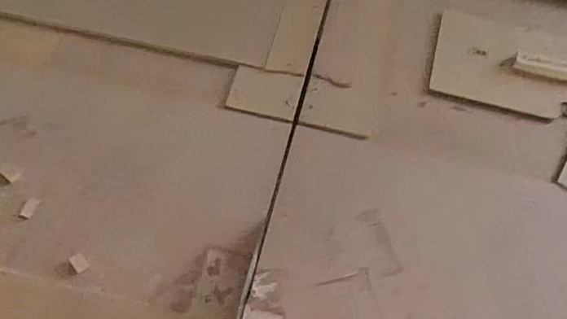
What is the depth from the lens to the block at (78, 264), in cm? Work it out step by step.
Opposite edges: (73, 255), (84, 271)
Real span parallel to the image plane ≈ 2.3 cm
Apparent span = √((84 − 73)² + (271 − 255)²) = 19 px
Focal length ≈ 510 px
Depth = focal length × real span ÷ apparent span = 510 × 2.3 ÷ 19 = 61.7 cm
